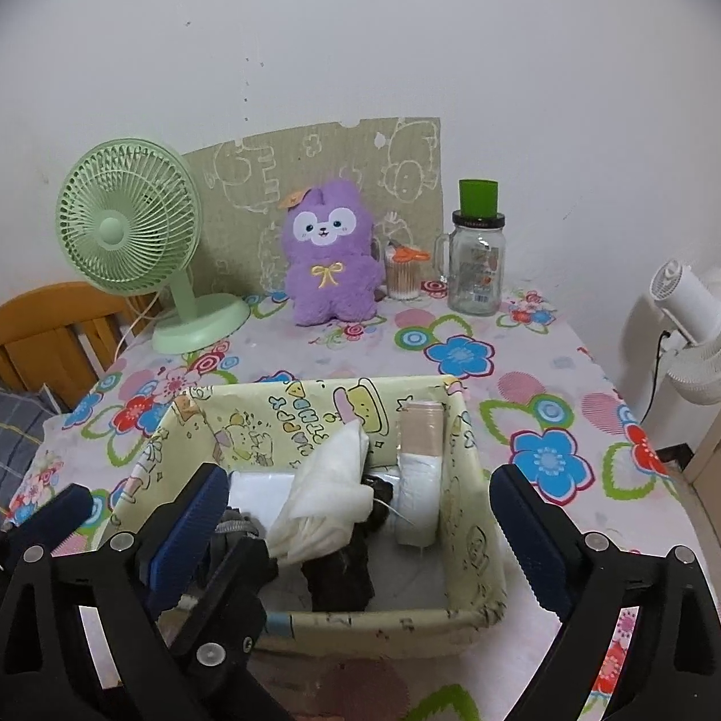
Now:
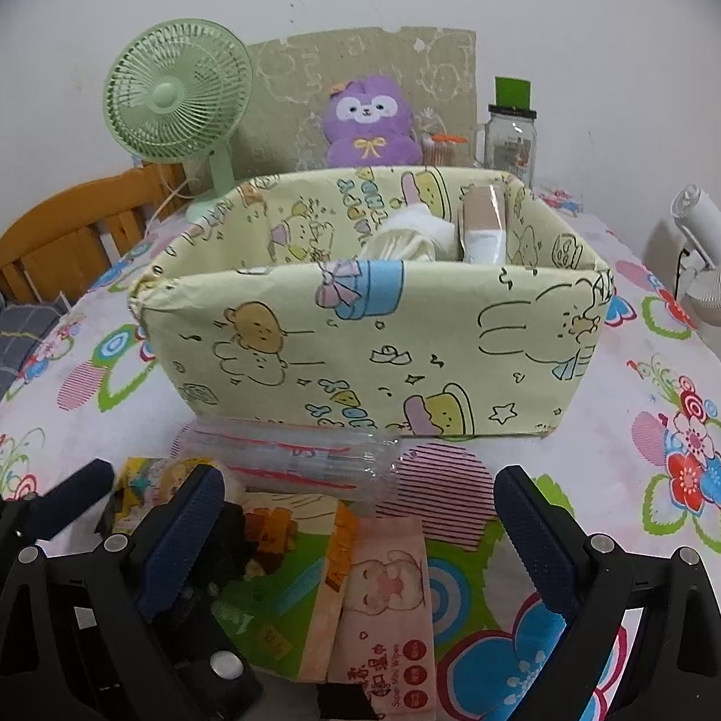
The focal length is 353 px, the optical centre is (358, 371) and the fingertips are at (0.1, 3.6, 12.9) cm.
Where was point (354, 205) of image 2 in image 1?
[288, 421]
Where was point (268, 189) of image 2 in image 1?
[204, 400]
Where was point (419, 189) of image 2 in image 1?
[352, 405]
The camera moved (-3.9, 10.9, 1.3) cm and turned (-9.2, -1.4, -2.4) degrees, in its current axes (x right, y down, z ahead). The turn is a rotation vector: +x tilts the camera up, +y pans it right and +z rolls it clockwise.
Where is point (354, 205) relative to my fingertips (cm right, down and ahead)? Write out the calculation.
Same point in image 1: (288, 421)
Lens distortion: too large to triangulate
Depth: about 22.6 cm
Right of the camera: about -0.3 cm
Down from the camera: about -11.5 cm
Offset = (right, down, depth) - fingertips = (-0.3, -11.5, 22.6) - (0.1, 3.6, 12.9) = (-0.4, -15.1, 9.7) cm
Between the fingers? no
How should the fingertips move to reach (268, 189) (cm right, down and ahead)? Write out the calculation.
Same point in image 1: (204, 400)
Lens distortion: too large to triangulate
Depth: about 22.3 cm
Right of the camera: about -6.4 cm
Down from the camera: about -13.0 cm
Offset = (right, down, depth) - fingertips = (-6.4, -13.0, 22.3) - (0.1, 3.6, 12.9) = (-6.5, -16.6, 9.4) cm
Between the fingers? no
